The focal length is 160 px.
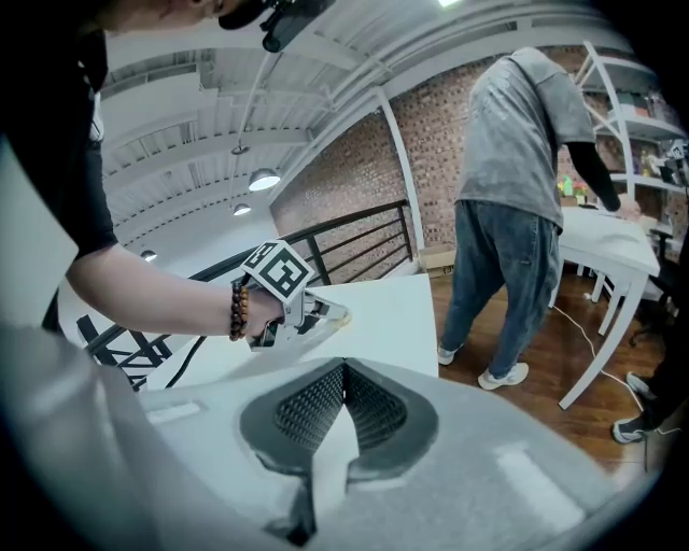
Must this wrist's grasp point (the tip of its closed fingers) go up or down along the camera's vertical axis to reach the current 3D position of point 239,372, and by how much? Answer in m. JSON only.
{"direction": "down", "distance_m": 0.137}

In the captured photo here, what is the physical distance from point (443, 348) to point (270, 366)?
39.81 inches

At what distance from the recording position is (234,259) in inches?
35.87

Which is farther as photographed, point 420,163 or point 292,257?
point 420,163

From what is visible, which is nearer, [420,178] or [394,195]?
[420,178]

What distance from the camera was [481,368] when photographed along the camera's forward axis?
767 millimetres

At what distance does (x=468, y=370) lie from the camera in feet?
2.626

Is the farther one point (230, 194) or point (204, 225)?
point (204, 225)

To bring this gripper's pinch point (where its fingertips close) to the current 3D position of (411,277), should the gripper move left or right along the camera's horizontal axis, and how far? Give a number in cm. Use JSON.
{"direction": "right", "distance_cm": 18.9}

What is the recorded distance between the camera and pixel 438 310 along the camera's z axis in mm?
1390

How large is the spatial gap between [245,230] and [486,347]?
21.467 feet

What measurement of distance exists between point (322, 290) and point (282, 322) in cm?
32.2

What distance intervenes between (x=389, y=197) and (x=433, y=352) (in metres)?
2.524

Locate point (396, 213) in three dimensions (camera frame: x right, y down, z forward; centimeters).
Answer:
(76.8, -98.9, 232.2)

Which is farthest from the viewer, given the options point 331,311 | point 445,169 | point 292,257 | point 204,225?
point 204,225

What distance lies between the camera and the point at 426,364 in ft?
0.630

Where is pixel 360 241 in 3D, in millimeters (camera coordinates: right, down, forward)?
(277, -733, 3162)

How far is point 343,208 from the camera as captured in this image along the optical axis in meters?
3.056

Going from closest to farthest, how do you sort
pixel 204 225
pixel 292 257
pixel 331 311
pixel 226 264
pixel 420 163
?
1. pixel 292 257
2. pixel 331 311
3. pixel 226 264
4. pixel 420 163
5. pixel 204 225

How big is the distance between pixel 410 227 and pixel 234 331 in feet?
8.109

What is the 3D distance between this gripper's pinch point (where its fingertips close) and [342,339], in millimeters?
197

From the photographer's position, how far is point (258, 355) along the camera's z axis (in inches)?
12.18

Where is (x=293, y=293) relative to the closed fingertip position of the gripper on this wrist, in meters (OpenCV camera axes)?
(-0.067, -0.033, 0.116)

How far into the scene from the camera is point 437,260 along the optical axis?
175.0 cm

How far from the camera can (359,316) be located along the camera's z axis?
0.346 metres

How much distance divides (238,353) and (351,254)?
3.294 metres

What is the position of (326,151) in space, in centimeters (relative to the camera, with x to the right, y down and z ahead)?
(-36.7, -242.9, 263.4)
